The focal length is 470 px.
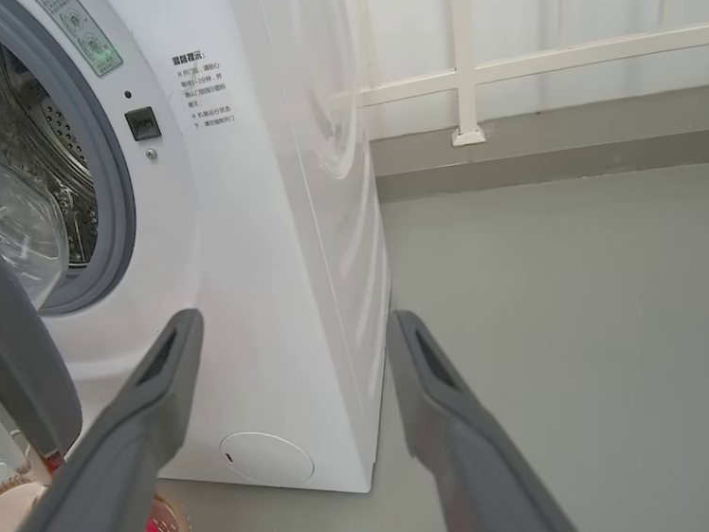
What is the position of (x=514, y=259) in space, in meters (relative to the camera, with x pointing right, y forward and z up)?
(0.288, 0.910, 0.014)

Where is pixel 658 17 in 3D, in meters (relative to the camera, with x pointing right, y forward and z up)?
(0.651, 1.066, 0.537)

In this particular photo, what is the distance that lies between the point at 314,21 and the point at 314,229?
0.676 ft

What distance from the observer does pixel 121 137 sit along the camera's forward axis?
32.9cm

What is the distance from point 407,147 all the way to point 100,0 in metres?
0.997

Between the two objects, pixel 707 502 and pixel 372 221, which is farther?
pixel 372 221

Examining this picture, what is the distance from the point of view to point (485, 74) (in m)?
1.093

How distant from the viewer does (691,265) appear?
0.815 m

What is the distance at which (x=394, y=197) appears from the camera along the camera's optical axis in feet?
3.808

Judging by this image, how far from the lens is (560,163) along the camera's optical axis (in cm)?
109.6

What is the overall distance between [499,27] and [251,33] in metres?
0.976

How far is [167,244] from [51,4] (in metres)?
0.197

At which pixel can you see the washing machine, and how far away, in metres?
(262, 192), 0.327 metres

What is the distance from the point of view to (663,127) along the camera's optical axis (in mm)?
1070

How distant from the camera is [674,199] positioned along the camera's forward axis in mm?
981

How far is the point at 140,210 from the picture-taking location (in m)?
0.369

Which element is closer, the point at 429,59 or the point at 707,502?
the point at 707,502

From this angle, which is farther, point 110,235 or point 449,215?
point 449,215
